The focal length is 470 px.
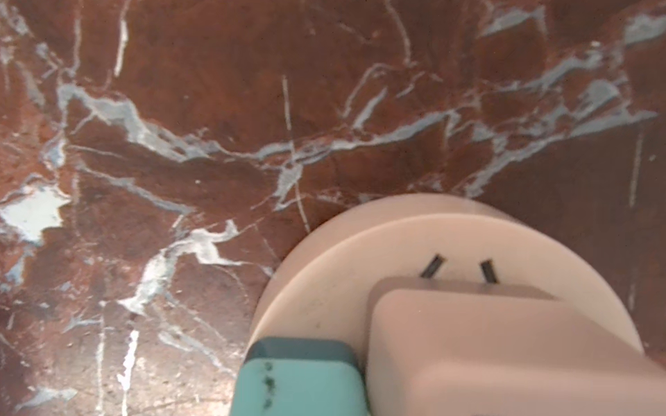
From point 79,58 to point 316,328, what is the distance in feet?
0.310

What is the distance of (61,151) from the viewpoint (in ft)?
0.425

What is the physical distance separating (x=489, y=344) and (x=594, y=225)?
8.4 centimetres

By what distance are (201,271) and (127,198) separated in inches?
1.15

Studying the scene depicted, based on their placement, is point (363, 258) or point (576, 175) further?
point (576, 175)

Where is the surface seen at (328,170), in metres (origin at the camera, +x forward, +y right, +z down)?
(0.134, -0.002, -0.010)

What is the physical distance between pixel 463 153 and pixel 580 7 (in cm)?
4.4

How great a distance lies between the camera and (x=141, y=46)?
12.7 cm

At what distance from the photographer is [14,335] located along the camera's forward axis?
5.38 inches

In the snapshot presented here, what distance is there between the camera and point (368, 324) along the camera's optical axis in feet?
0.350

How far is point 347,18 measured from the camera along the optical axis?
0.128m

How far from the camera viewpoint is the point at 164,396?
0.142 meters

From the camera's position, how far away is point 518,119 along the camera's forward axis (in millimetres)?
134

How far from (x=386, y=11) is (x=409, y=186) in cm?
4.4

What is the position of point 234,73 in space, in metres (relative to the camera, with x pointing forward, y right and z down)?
(0.129, -0.027, -0.034)

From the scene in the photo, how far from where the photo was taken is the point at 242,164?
0.132m

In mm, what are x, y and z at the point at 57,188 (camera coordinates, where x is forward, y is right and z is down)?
(131, -81, -5)

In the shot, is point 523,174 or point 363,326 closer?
point 363,326

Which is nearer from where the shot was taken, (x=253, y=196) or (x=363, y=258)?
(x=363, y=258)

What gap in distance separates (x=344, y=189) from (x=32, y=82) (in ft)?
0.302

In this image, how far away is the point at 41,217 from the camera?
5.20 inches
